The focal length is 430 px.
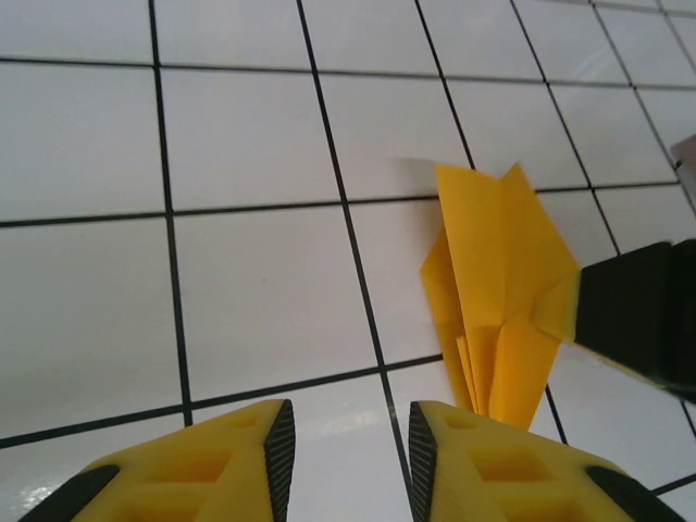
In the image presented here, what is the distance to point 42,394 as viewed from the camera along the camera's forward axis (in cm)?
18.6

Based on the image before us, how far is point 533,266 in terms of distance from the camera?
0.25m

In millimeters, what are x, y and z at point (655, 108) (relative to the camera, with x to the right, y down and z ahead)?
(280, -141, 385)

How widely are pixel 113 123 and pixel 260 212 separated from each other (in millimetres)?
96

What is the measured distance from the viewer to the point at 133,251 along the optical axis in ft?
0.71

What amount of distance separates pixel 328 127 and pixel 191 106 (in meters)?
0.08

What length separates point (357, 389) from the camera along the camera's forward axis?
224 millimetres

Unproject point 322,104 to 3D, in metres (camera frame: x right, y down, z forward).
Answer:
(-0.016, -0.105, 0.283)

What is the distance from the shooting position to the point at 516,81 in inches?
13.58

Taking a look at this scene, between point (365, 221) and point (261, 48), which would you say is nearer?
point (365, 221)

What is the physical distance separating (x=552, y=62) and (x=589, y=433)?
0.30 meters

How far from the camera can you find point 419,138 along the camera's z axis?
0.970 feet

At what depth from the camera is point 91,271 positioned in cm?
20.9

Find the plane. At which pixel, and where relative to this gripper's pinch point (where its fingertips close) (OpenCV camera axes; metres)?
[500,294], offset (0.092, -0.016, 0.165)

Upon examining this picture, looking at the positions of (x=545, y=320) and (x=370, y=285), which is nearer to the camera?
(x=545, y=320)

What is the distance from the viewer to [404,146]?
11.39 inches

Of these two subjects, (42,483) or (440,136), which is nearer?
(42,483)

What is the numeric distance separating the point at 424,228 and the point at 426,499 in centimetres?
20.6
